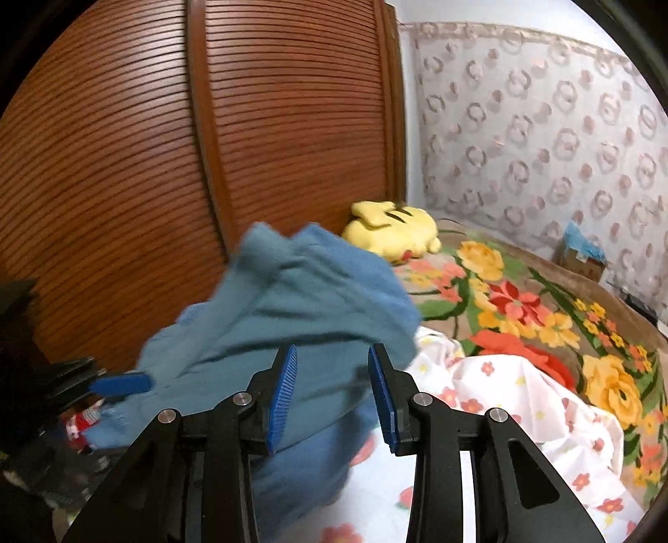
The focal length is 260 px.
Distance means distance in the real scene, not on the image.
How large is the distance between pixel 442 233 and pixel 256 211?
28.98 inches

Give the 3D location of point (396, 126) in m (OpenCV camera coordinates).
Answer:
(0.263, -0.643, 0.880)

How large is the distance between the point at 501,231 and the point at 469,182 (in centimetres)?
40.5

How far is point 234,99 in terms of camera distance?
482mm

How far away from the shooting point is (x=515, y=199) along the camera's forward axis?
4.273 feet

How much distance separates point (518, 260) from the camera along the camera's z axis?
0.82 meters

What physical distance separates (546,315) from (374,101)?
0.93 m

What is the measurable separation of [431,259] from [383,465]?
0.79 m

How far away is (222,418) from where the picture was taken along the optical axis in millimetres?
68

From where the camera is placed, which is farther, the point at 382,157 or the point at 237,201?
the point at 382,157

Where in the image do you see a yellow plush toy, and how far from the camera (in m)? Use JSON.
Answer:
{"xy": [393, 232], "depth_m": 0.780}

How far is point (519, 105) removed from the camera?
95.8 cm

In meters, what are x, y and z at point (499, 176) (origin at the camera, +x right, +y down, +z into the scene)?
(1.099, -0.713, 1.325)

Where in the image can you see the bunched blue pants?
(288, 318)

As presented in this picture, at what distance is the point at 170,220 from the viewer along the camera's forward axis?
1.739 ft

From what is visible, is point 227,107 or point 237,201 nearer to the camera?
point 227,107

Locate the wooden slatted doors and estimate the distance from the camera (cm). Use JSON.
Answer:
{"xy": [209, 146], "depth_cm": 50.2}

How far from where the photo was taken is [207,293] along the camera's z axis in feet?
2.24

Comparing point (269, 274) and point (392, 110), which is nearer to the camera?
point (269, 274)

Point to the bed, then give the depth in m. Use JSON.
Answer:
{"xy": [543, 334], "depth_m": 0.540}

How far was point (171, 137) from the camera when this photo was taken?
44.3cm
